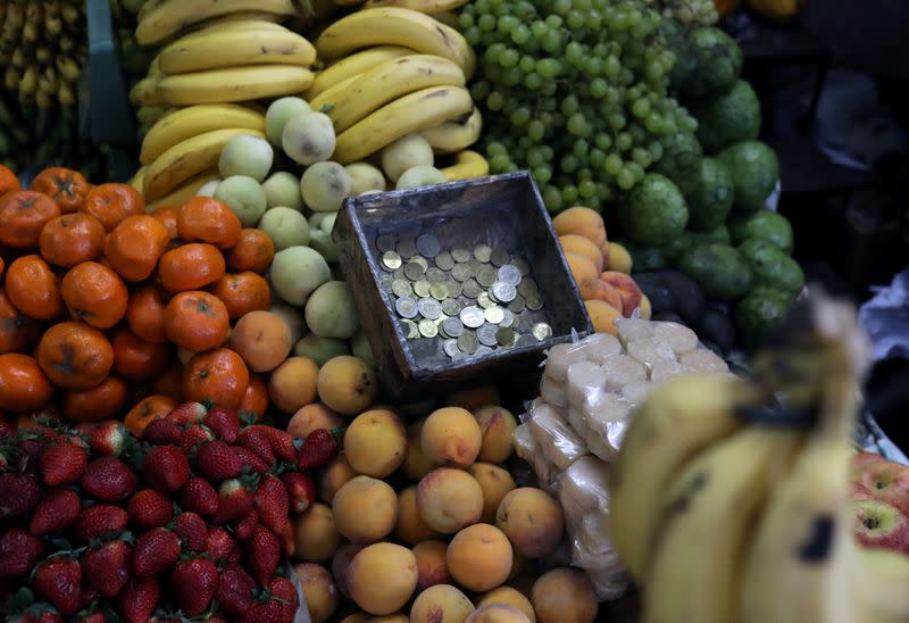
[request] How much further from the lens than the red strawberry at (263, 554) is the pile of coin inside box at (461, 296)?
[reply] About 19.8 cm.
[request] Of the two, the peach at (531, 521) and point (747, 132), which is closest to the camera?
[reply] The peach at (531, 521).
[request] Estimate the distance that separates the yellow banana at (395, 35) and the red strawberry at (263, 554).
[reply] About 63.0 cm.
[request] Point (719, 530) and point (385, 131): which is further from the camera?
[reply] Point (385, 131).
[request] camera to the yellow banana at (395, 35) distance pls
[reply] About 132.7 cm.
